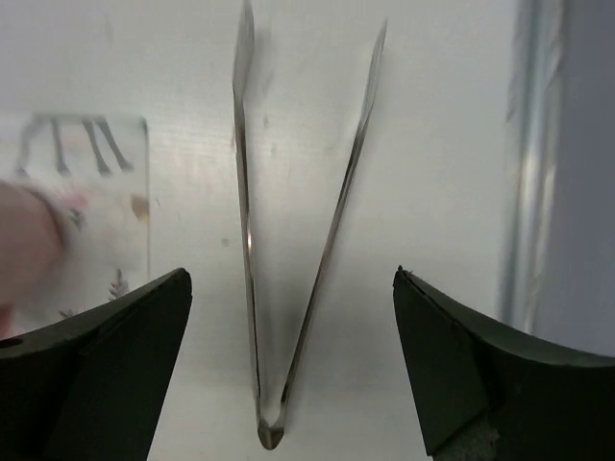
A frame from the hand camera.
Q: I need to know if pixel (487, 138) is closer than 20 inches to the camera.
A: yes
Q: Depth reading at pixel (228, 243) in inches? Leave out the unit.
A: 10.0
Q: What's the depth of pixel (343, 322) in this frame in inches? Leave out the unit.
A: 10.3
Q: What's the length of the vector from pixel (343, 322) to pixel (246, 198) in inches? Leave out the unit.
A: 4.3
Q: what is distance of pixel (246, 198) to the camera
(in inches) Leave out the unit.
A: 9.9
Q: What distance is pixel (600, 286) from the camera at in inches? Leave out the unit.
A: 10.4
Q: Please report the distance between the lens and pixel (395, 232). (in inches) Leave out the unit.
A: 10.3
